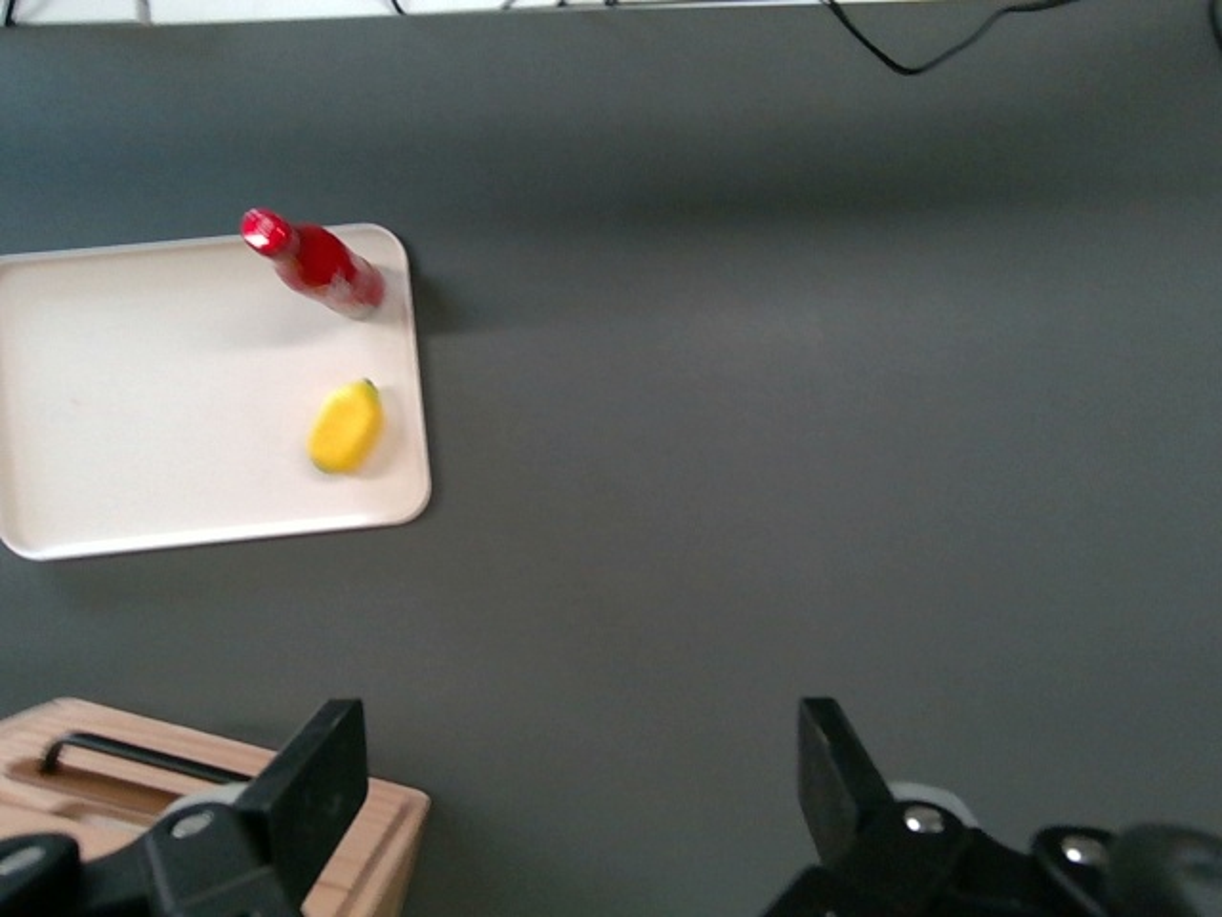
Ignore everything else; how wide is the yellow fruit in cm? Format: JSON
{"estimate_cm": 5.4}
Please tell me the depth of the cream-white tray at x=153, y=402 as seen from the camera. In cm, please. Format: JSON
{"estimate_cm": 64.9}
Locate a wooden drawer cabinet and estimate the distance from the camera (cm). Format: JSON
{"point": [388, 837], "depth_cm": 55.7}
